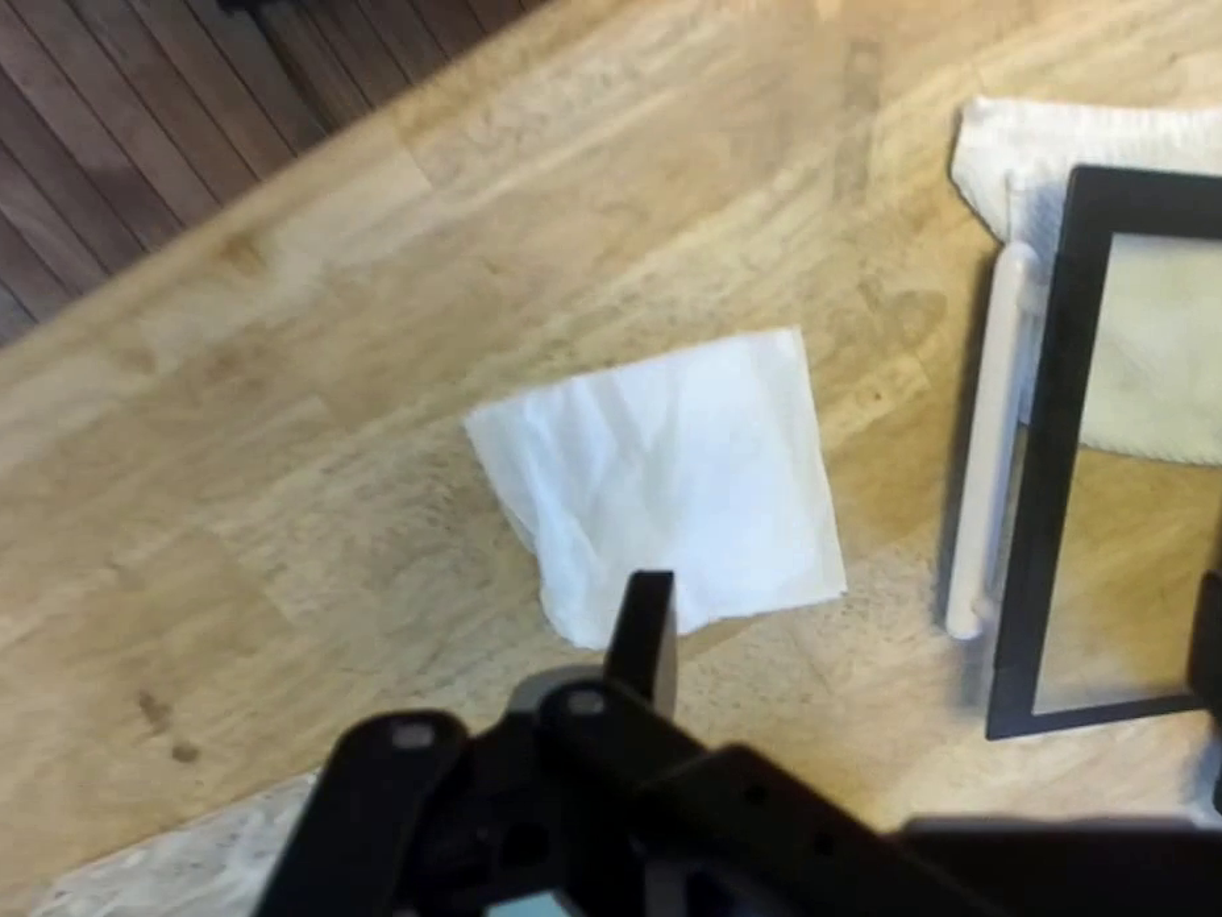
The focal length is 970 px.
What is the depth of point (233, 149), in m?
1.22
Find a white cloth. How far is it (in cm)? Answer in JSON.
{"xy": [653, 456], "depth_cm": 47.0}
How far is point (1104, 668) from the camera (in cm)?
56.1
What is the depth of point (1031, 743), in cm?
57.2
